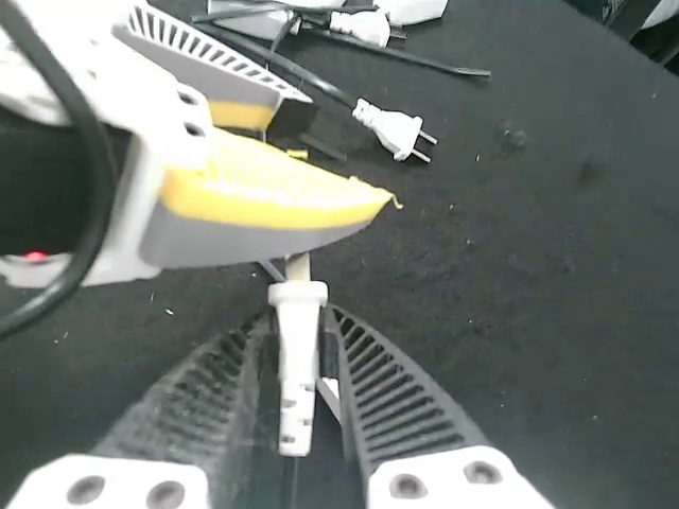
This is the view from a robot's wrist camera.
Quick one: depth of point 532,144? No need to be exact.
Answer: Approx. 30 cm.
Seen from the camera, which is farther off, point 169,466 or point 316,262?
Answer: Point 316,262.
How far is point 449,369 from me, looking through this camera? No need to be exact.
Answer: Approx. 21 cm.
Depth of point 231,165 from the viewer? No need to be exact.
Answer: Approx. 9 cm.
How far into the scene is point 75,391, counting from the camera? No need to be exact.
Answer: Approx. 19 cm.
